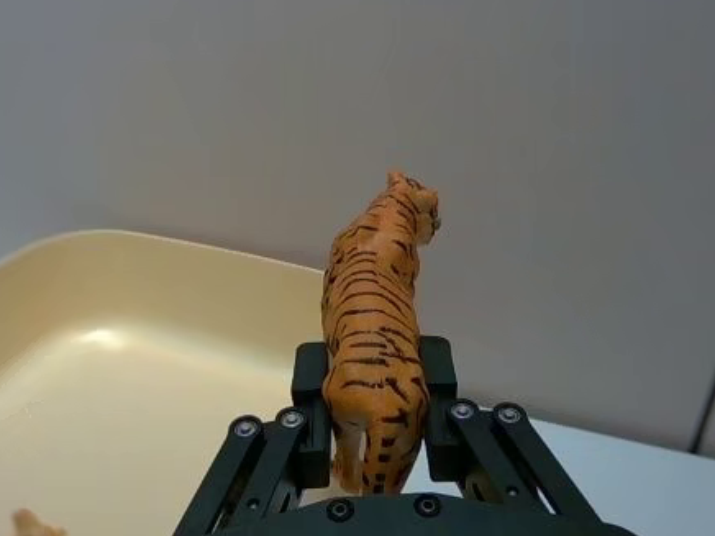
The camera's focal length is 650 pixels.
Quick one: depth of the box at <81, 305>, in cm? 46.2 centimeters
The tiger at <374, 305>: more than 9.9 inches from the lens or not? no
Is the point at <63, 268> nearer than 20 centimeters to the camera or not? no
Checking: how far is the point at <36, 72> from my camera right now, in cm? 41.1 centimeters
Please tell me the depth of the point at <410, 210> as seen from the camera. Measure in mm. 188 millimeters
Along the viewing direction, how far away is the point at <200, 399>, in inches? 16.7 inches
